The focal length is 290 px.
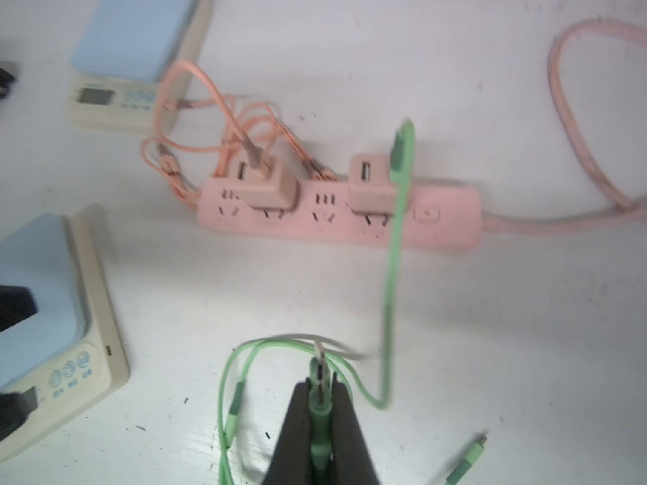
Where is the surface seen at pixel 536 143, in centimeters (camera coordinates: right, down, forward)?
(17.8, -7.8, 24.1)

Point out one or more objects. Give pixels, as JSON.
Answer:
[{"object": "green cable", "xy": [394, 266]}]

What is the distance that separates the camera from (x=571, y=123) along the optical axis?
239 mm

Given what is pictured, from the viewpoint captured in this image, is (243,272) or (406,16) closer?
(243,272)

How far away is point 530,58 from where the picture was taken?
10.18 inches

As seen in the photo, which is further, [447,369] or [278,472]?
[447,369]

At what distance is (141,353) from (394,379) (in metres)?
0.222

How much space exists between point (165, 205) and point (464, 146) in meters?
0.291

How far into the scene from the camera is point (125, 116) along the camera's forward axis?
301 millimetres

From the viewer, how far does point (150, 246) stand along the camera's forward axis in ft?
0.922

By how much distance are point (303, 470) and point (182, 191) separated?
10.76 inches

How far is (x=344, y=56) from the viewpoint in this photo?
0.961 ft

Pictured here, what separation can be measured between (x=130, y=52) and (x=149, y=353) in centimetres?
29.1

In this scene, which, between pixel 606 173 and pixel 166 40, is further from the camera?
pixel 166 40

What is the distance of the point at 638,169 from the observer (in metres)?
0.223

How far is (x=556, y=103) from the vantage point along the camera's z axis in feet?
0.802

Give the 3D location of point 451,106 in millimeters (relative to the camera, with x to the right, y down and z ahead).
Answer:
(116, -116, 261)

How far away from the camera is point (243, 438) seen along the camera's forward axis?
0.751 ft
